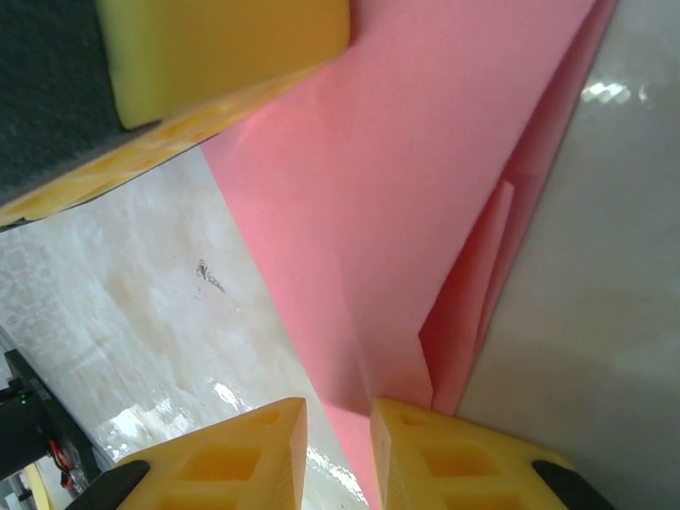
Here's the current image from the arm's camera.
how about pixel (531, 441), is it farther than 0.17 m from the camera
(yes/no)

No.

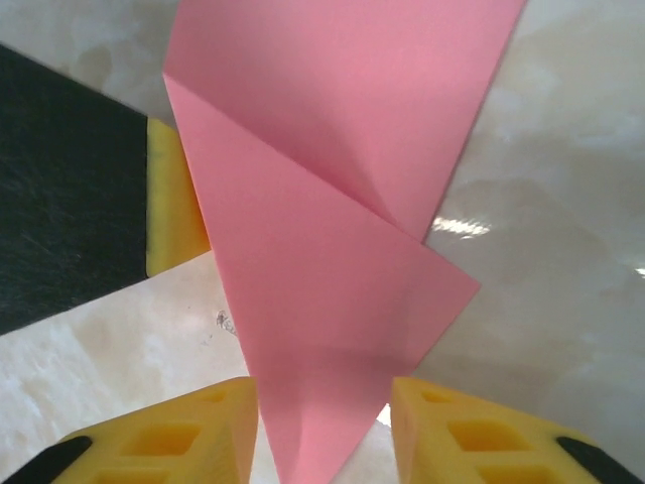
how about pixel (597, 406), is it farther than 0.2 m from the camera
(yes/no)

No.

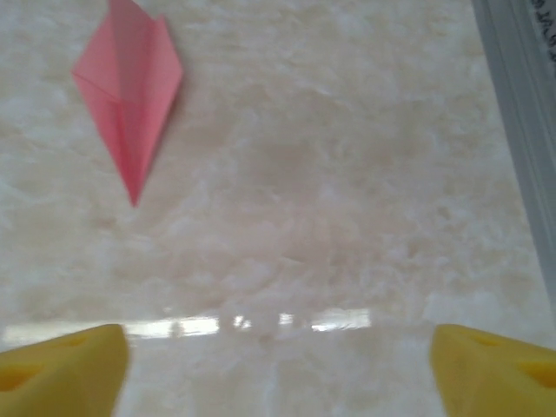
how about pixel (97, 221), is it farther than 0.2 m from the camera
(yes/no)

Yes.

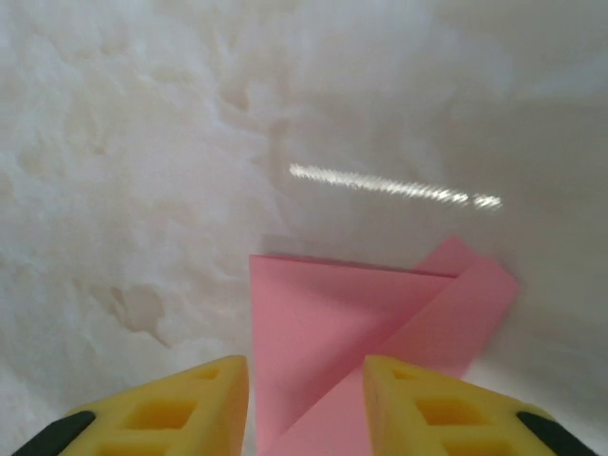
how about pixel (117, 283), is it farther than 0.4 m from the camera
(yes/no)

No.

